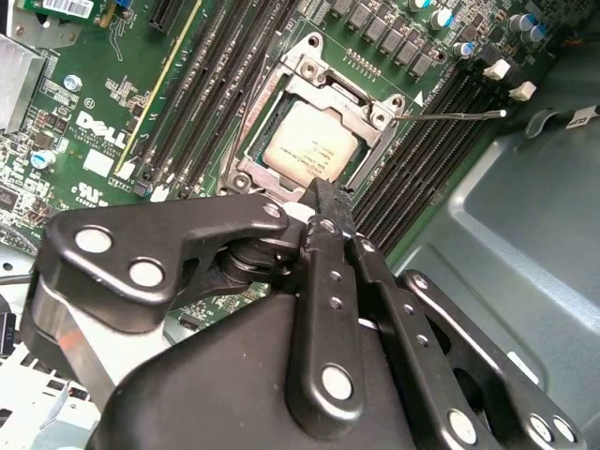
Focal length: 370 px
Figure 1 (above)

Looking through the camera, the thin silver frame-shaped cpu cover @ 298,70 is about 7.4 inches away.
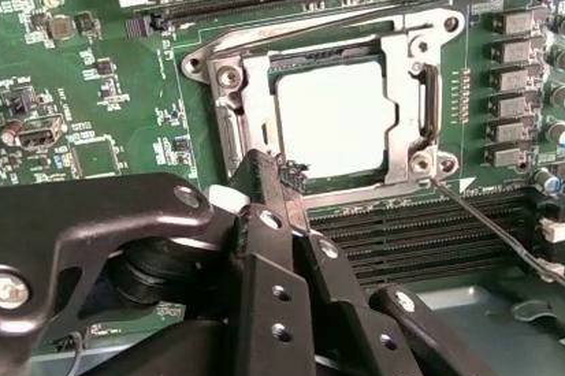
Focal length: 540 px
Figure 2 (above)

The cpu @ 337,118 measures 1.7 inches across.
